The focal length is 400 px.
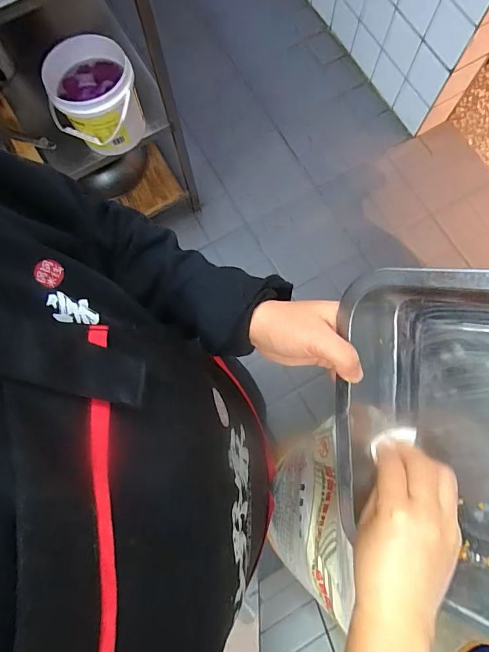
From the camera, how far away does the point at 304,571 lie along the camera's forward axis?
68.1cm

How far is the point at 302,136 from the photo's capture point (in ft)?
4.81

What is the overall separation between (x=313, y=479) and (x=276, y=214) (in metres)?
0.96

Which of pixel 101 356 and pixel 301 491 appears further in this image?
pixel 301 491

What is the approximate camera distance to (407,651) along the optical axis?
9.88 inches

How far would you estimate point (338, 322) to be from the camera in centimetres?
31.0

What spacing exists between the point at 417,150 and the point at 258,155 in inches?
22.68

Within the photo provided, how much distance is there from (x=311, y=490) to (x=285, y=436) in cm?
66.0

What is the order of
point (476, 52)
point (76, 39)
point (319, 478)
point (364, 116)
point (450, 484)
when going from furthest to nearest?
point (364, 116), point (476, 52), point (76, 39), point (319, 478), point (450, 484)

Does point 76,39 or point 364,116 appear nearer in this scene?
point 76,39

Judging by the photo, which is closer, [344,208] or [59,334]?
[59,334]

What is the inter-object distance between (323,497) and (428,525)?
1.364 feet

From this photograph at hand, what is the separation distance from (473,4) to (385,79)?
39.4cm

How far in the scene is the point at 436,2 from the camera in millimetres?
1152

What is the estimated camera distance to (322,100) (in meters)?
1.49

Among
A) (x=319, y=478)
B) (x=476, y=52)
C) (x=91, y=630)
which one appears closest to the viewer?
(x=91, y=630)

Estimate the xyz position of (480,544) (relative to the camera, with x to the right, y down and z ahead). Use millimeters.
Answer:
(185, 172, 316)

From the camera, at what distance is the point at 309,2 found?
1.56 m

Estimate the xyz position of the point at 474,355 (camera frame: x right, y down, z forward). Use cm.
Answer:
(16.4, 2.1, 28.6)

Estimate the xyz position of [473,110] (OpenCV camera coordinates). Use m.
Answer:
(0.946, -0.890, 1.644)

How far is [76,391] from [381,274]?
20.3cm

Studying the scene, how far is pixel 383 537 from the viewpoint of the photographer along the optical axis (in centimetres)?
27.1

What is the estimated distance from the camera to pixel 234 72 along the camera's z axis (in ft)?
5.33
